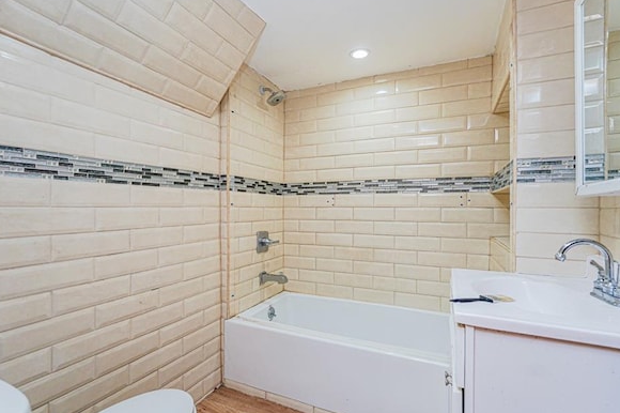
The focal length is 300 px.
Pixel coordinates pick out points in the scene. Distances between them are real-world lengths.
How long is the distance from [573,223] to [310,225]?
174cm

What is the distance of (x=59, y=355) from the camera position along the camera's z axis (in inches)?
46.0

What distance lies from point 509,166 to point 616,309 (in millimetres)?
889

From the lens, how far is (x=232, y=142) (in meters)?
2.09

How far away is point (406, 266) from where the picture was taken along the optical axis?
2.35 metres

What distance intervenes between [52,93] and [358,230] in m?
2.06

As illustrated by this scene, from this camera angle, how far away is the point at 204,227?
1.93 meters

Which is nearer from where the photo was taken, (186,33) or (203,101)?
(186,33)

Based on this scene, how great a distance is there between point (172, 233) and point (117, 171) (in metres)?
0.46

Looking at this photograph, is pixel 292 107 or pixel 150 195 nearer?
pixel 150 195

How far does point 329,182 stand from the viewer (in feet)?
8.55

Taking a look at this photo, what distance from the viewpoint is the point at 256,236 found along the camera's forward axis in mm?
2359

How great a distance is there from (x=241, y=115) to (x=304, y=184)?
2.73ft

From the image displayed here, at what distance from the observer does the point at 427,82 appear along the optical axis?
2300 mm

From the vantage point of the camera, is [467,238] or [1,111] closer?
[1,111]

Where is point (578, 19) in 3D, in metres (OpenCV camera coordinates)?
(1.13, -0.78, 1.30)

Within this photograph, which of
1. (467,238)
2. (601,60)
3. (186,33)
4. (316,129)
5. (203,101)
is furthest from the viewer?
(316,129)

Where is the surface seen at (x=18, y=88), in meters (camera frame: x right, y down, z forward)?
(-1.08, -0.44, 1.06)

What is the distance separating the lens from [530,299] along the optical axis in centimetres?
127

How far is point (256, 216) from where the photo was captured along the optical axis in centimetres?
237

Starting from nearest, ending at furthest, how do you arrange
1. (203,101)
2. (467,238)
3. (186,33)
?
(186,33)
(203,101)
(467,238)

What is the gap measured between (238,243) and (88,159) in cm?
109

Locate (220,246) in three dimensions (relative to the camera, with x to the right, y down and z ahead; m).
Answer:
(-0.63, 0.28, 2.07)
